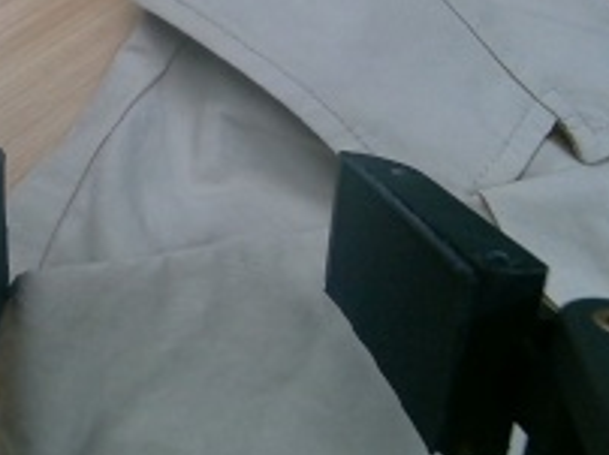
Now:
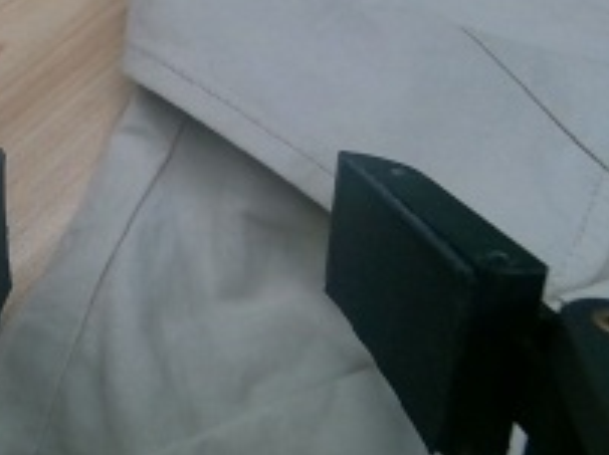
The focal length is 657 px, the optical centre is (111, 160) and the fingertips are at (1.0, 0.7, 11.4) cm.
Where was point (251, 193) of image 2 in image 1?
[231, 97]
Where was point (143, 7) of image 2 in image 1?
out of view
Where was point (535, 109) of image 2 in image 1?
[477, 46]
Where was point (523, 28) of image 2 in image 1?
out of view
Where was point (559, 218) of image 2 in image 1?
[487, 132]
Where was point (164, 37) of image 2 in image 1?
out of view
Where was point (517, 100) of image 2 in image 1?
[462, 37]
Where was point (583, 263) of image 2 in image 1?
[503, 170]
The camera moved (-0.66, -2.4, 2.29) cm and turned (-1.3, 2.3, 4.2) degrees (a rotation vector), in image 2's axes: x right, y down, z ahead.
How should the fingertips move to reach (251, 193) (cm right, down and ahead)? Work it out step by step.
In image 1: (231, 97)
Lens distortion: small
With the camera's turn undone = (231, 97) rotated by (1.3, -2.3, -4.2) degrees = (199, 75)
Disparity in y = 75 - 193 = -118 px
Pixels from centre = 75 - 160 = -85 px
Depth = (focal length · move down - pixels from centre · move ahead) / disparity = (657 · (-2.4) - (-85) · 2.29) / (-118) = (-1576.8 - (-194.65)) / (-118) = -1382.15 / (-118) = 11.7 cm
Right of the camera = (x - centre x) · depth / focal length = (251 - 111) · 11.7 / 657 = 2.5 cm
Down from the camera = (y - centre y) · depth / focal length = (193 - 160) · 11.7 / 657 = 0.6 cm
Offset = (right, down, depth) - fingertips = (2.5, 0.6, 11.7) - (1.0, 0.7, 11.4) = (1.5, -0.1, 0.3) cm
Between the fingers? yes
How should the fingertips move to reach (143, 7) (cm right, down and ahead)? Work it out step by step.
In image 1: out of view, so can't triangulate
Depth ≈ 13.1 cm
Right of the camera = (x - centre x) · depth / focal length = (143 - 111) · 13.1 / 657 = 0.6 cm
Down from the camera = (y - centre y) · depth / focal length = (7 - 160) · 13.1 / 657 = -3.1 cm
Offset = (right, down, depth) - fingertips = (0.6, -3.1, 13.1) - (1.0, 0.7, 11.4) = (-0.4, -3.8, 1.7) cm
Between the fingers? no
